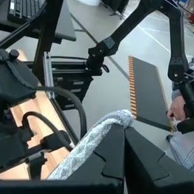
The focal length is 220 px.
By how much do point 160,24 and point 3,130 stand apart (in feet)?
17.275

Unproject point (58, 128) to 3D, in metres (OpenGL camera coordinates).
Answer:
(-0.108, -0.089, -0.620)

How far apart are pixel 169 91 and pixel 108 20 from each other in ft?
6.201

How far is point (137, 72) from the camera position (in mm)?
2934

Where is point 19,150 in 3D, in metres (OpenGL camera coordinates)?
(-0.111, -0.077, -0.313)

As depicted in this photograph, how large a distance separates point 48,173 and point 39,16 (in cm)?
45.6

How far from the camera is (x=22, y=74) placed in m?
0.300

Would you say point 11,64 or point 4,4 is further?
point 4,4

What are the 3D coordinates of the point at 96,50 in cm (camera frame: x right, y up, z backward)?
(0.1, 18.1, -83.6)

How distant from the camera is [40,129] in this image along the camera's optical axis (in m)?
0.591

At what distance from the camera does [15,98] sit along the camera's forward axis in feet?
0.918

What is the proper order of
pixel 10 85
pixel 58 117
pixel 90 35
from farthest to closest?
pixel 90 35 > pixel 58 117 > pixel 10 85

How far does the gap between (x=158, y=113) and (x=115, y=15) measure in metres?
2.629

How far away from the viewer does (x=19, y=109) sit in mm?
619

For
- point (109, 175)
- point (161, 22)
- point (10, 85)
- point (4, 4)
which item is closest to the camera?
point (109, 175)

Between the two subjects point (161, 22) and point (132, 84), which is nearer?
point (132, 84)

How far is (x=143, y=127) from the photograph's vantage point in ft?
6.956

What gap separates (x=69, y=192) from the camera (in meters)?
0.036

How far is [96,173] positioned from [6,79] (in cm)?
25.4

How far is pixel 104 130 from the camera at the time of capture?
0.370ft

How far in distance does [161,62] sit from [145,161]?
3.702 meters

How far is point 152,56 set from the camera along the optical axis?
3.592m

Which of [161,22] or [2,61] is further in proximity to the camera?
[161,22]
